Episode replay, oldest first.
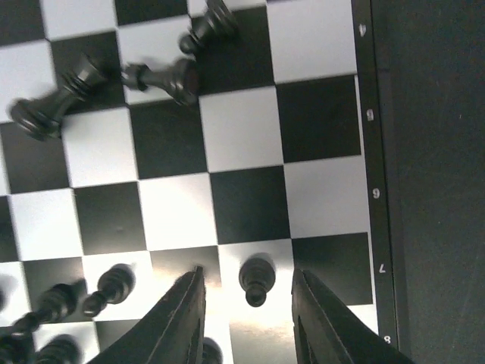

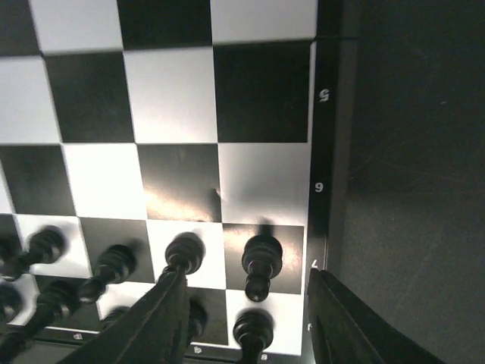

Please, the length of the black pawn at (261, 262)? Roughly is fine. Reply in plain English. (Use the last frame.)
Physically, the black pawn at (261, 262) is about 3cm in length.
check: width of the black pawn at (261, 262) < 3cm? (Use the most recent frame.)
yes
